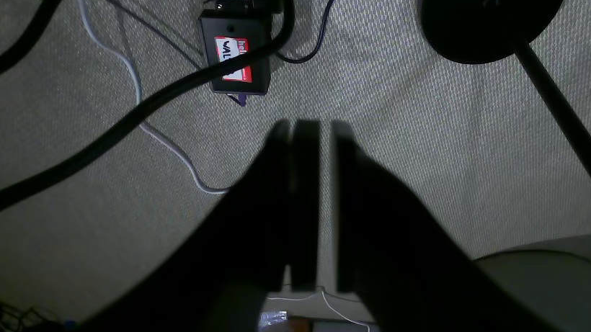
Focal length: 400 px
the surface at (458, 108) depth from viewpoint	64.3 cm
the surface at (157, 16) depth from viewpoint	56.2 cm
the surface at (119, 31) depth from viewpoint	57.7 cm
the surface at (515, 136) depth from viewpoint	67.4 cm
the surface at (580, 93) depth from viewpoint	60.9 cm
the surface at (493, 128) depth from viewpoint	66.6 cm
